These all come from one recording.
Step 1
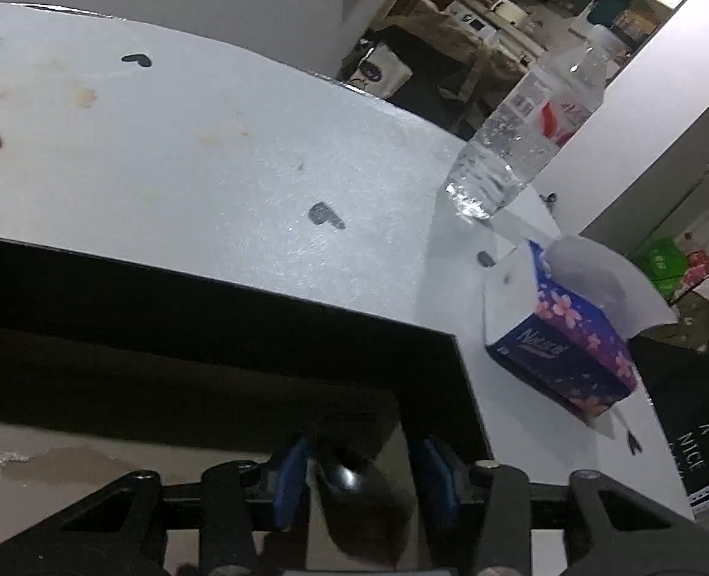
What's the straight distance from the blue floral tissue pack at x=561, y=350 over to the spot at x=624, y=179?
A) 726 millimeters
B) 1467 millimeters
B)
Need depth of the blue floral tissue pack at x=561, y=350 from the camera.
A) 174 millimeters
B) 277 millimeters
B)
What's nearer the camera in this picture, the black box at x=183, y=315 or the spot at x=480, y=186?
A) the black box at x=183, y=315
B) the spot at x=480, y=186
A)
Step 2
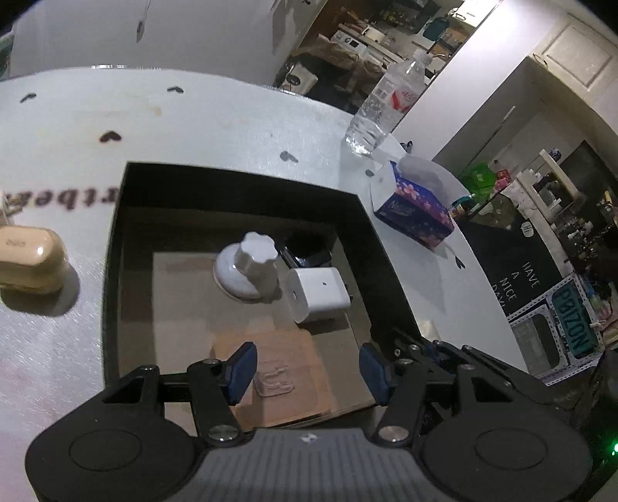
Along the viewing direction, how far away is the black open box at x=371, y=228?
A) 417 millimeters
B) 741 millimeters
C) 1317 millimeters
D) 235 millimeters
D)
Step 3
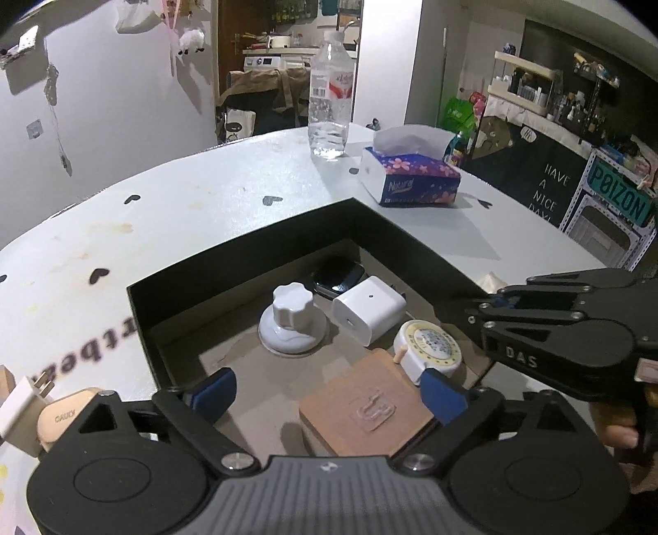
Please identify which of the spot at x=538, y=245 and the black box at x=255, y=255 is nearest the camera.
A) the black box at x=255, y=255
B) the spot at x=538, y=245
A)
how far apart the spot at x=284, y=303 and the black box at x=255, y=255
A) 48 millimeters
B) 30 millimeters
A)
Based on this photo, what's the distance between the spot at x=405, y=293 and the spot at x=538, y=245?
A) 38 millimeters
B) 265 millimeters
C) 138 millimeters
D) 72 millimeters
B)
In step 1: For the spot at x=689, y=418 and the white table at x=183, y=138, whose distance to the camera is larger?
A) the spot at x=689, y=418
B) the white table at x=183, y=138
A)
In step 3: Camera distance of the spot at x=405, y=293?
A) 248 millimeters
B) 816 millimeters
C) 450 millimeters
A)
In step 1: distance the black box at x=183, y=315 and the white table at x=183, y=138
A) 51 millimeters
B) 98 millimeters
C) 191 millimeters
C)
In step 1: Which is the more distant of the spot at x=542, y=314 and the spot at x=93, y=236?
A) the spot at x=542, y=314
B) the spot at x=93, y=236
A)
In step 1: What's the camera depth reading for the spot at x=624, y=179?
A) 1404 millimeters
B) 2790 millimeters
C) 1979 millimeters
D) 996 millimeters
A)
